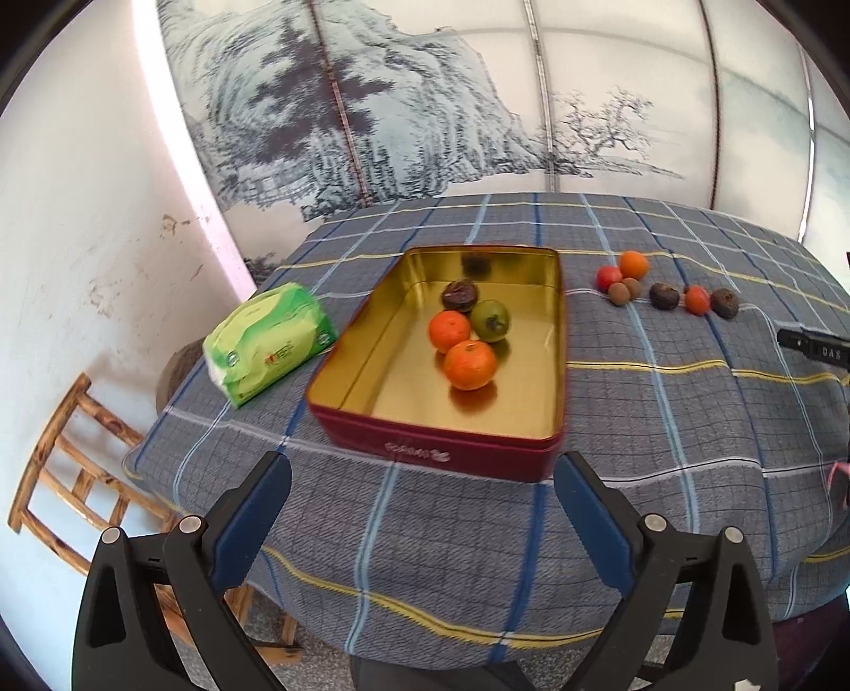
the green fruit at 491,318_width:
3.4 cm
the green fruit at 491,318 camera distance:
27.8 cm
the green tissue pack at 281,327 range from camera:
30.2 cm
